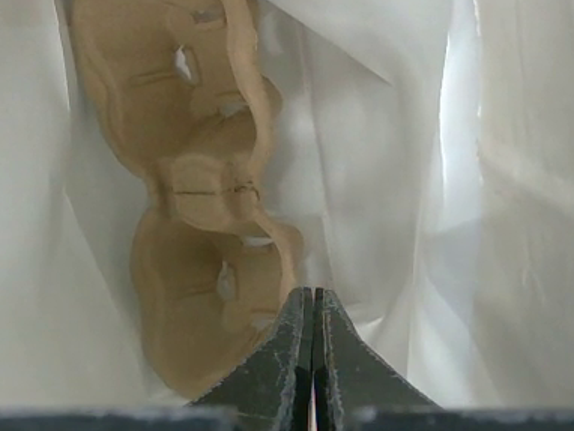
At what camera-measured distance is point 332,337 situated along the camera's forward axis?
10.9cm

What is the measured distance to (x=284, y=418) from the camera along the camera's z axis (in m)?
0.074

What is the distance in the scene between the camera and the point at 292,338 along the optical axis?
4.27 inches

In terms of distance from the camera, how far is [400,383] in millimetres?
87

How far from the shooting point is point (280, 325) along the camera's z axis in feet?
0.387

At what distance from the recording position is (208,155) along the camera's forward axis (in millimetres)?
269

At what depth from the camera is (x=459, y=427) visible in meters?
0.033

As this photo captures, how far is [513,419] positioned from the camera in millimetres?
33
